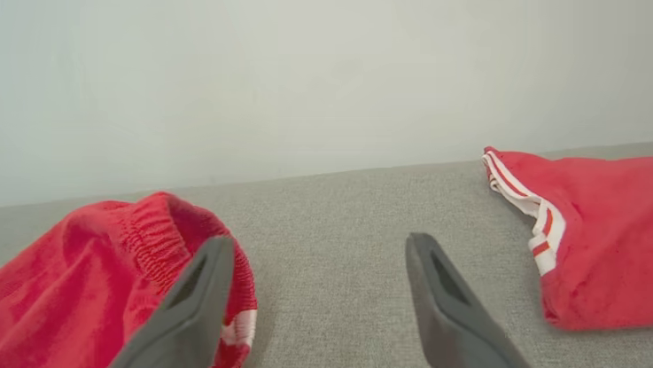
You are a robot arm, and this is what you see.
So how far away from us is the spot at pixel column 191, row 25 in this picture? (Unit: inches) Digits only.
21.8
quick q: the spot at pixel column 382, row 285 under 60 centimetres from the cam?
yes
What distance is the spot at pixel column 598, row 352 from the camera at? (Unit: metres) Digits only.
0.196
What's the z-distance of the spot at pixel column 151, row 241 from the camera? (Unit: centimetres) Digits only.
19.5
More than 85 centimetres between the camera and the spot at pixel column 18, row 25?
no
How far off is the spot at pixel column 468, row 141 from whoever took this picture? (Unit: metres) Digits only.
0.557
